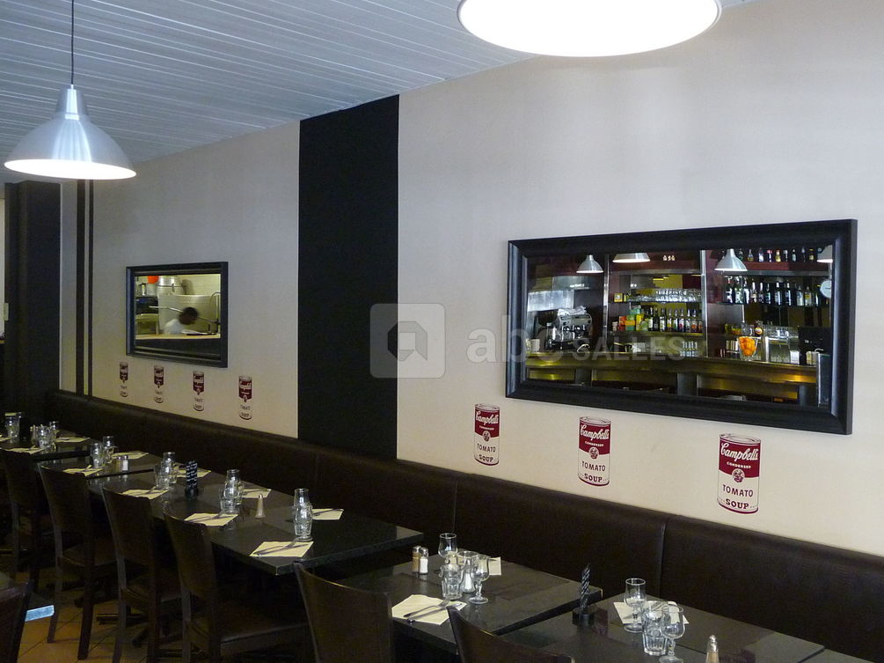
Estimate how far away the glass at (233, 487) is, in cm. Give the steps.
Endpoints: (236, 469), (236, 506)
Actual size: about 18.0 cm
Apparent size = 506 - 469 = 37 px
Focal length: about 850 px
Distance = focal length * actual size / apparent size = 850 * 18.0 / 37 = 413.5 cm
